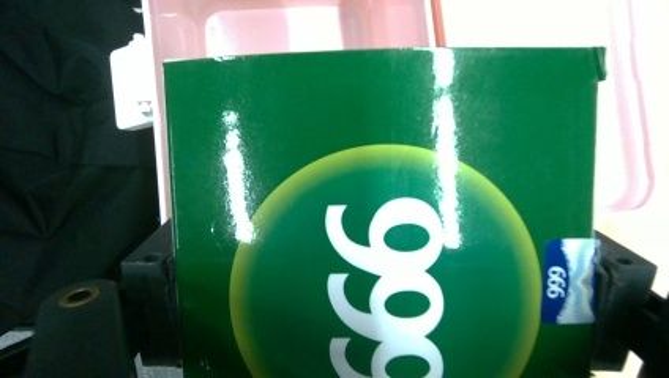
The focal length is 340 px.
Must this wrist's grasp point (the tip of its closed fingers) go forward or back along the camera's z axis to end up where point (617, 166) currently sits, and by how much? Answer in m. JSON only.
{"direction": "forward", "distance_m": 0.146}

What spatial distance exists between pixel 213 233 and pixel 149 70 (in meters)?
0.157

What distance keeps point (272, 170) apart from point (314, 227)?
0.013 meters

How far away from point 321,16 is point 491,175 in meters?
0.301

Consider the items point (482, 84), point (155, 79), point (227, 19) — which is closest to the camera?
point (482, 84)

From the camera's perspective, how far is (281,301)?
0.066 meters

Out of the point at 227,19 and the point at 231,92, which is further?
the point at 227,19

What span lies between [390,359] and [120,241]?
0.313m

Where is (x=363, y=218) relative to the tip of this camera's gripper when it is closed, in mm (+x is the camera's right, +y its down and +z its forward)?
(-3, -3, -49)

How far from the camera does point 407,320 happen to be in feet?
0.215

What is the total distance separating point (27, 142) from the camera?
0.300 meters

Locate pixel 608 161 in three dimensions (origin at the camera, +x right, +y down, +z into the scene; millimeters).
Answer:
(213, -22, 263)

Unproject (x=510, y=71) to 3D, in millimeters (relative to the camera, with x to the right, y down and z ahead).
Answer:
(31, -21, 60)

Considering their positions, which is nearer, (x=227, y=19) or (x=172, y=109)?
(x=172, y=109)

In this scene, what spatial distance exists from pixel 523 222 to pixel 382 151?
0.097ft

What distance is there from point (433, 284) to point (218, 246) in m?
0.041

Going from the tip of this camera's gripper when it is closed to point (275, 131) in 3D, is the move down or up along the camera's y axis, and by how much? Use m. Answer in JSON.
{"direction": "up", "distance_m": 0.019}

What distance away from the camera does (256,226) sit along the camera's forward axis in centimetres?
6.4

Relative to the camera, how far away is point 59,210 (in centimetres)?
30.0

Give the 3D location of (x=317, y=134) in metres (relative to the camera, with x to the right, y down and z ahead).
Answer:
(-0.003, -0.010, 0.062)

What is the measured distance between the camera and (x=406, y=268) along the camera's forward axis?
2.53 inches

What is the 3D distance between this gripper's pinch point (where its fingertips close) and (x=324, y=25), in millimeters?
259

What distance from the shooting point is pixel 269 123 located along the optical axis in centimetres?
6.2

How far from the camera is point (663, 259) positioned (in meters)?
0.351

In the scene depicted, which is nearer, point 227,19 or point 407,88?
point 407,88

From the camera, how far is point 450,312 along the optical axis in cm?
6.5

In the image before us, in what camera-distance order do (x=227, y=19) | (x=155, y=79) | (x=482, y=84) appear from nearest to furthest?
(x=482, y=84) < (x=155, y=79) < (x=227, y=19)
